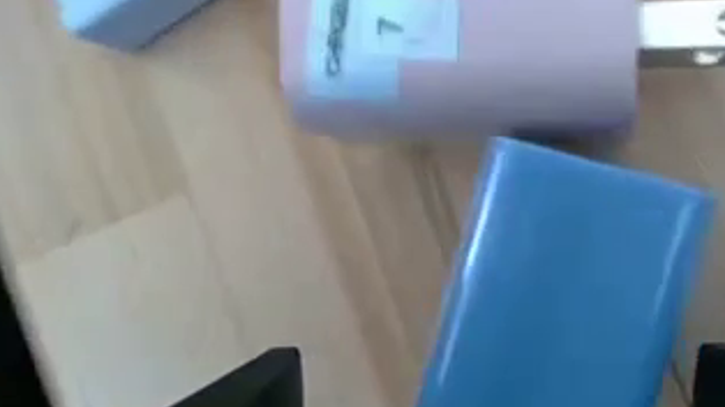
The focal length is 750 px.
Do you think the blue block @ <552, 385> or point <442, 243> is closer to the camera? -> The blue block @ <552, 385>.
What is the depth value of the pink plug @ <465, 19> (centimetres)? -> Close to 8.7 cm.
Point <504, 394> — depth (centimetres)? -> Roughly 8.3 cm from the viewpoint.
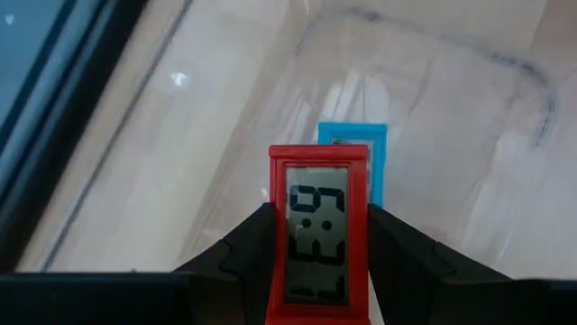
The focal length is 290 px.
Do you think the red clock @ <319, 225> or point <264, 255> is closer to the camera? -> Point <264, 255>.
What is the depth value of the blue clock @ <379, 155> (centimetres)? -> Close to 14.6 cm.
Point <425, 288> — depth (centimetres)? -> Roughly 6.2 cm from the viewpoint.
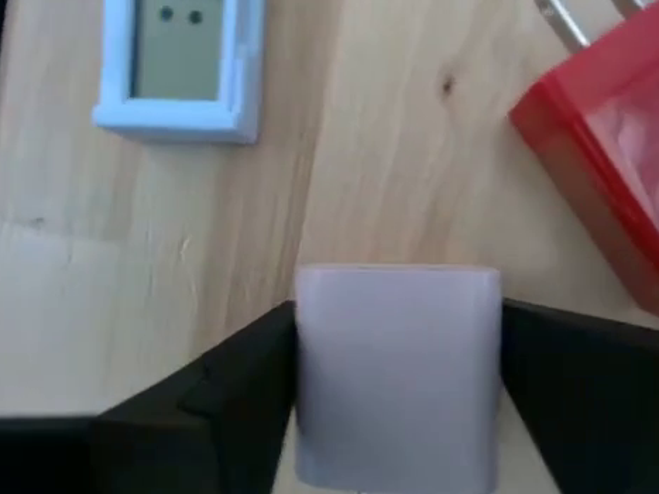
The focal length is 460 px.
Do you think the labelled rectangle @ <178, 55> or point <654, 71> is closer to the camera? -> Point <654, 71>.
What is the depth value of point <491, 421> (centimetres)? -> Close to 8.7 cm.
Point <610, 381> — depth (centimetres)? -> Roughly 6.3 cm from the viewpoint.
